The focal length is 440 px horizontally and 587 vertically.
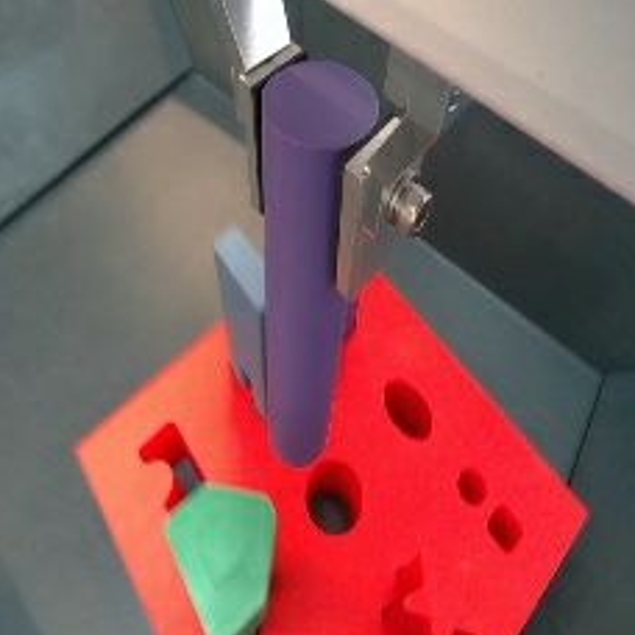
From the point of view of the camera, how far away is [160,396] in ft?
0.945

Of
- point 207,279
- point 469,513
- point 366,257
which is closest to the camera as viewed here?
point 366,257

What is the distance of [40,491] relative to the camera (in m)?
0.304

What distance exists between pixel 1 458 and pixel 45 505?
4.9cm

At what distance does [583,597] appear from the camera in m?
0.279

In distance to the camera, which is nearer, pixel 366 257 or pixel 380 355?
pixel 366 257

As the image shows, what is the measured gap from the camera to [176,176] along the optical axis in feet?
1.446

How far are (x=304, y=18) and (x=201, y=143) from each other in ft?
0.477

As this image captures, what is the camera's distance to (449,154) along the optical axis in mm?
379

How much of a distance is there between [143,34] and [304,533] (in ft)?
1.453

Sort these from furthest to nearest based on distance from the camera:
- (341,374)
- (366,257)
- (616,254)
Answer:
(616,254)
(341,374)
(366,257)

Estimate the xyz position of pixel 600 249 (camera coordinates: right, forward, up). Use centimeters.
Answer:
(21.2, 33.5, 3.9)

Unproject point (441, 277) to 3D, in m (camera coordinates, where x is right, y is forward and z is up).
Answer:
(0.115, 0.411, 0.028)

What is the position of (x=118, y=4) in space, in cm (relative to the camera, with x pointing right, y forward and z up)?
(-21.9, 46.1, 25.9)

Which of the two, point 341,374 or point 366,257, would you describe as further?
point 341,374

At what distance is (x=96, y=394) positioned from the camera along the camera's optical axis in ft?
1.107

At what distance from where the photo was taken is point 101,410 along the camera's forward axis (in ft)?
1.090

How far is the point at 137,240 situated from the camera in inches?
15.87

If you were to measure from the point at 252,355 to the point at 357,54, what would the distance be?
25.8 cm

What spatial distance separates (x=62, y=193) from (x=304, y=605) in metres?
0.374

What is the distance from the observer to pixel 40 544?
28.9 centimetres

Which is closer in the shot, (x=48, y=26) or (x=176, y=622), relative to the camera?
(x=176, y=622)

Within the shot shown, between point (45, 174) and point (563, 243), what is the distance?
474mm
